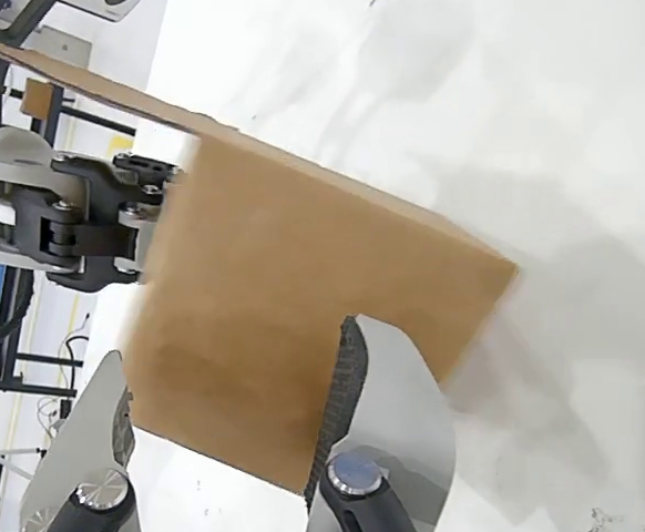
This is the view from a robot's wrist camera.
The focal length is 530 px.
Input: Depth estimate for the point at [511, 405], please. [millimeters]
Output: 186
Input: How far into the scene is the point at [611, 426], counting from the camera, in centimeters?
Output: 16.0
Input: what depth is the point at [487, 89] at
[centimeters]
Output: 22.8
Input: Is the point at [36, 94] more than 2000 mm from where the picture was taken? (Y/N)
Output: N
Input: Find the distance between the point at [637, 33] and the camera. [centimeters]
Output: 18.5
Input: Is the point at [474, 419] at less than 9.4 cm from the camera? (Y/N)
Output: N
